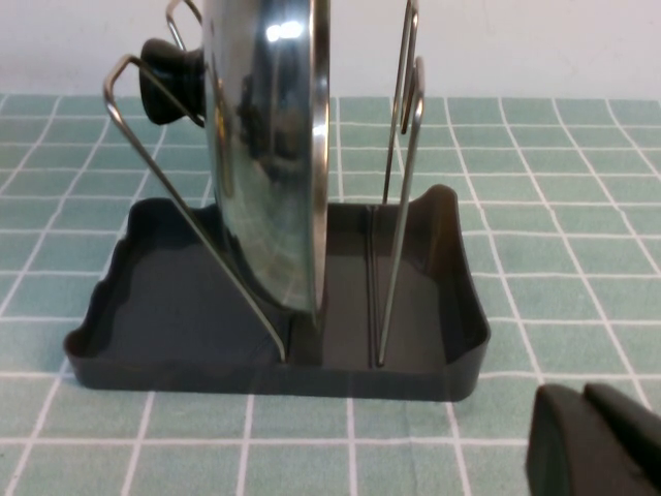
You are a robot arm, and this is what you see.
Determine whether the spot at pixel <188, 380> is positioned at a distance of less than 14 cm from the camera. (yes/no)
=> no
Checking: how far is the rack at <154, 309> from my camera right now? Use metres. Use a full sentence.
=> Seen from the camera, the rack at <154, 309> lies at a depth of 0.359 m.
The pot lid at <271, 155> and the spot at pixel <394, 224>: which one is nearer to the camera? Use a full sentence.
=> The nearer to the camera, of the pot lid at <271, 155> and the spot at pixel <394, 224>, is the pot lid at <271, 155>.
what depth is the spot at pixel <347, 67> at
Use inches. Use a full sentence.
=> The spot at pixel <347, 67> lies at roughly 21.6 in from the camera.
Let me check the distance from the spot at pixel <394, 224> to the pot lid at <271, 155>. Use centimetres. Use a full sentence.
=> A string stretched from the spot at pixel <394, 224> to the pot lid at <271, 155> would measure 20.3 cm.
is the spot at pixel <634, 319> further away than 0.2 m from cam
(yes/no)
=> yes
